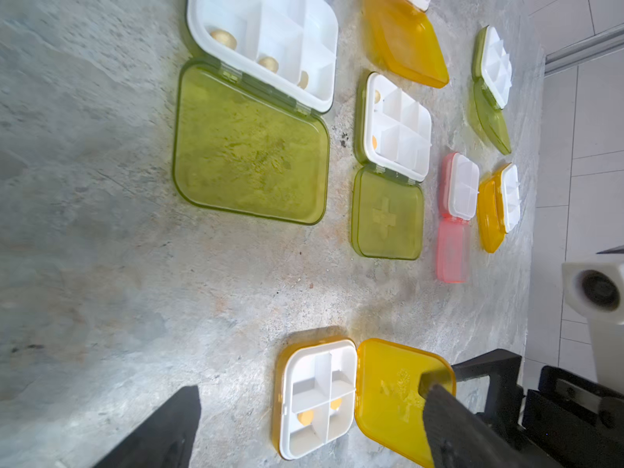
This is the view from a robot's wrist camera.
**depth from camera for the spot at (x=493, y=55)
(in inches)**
Roughly 13.8 in from the viewpoint.

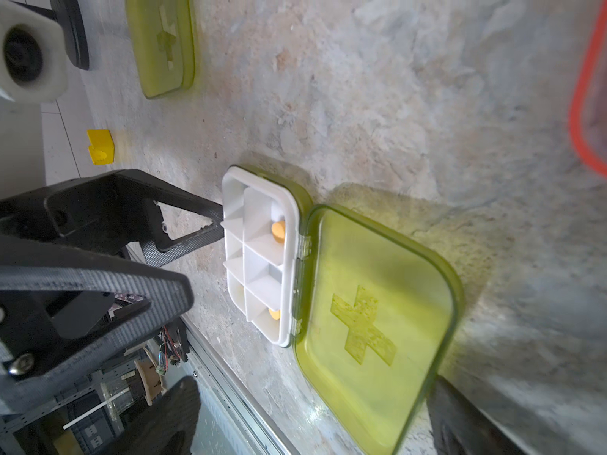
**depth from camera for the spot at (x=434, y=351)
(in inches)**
Roughly 3.7 in from the viewpoint.

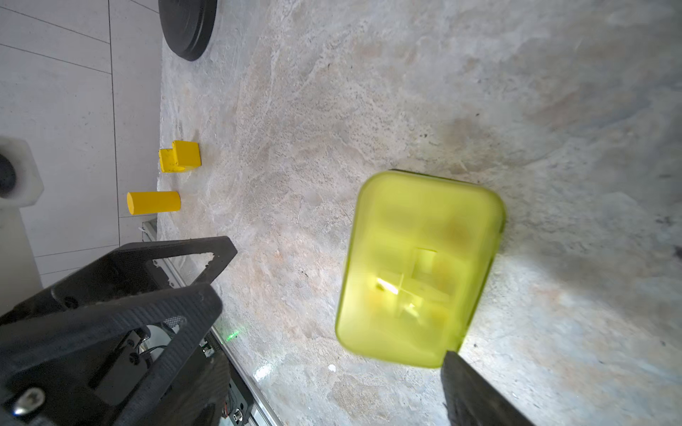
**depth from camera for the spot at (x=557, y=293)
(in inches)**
Roughly 4.7 in from the viewpoint.

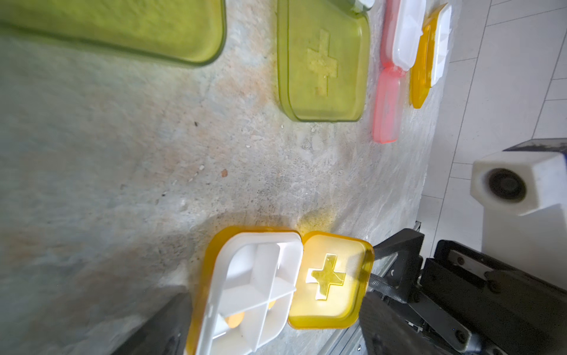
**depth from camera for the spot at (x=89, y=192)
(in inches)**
Roughly 2.4 in from the viewpoint.

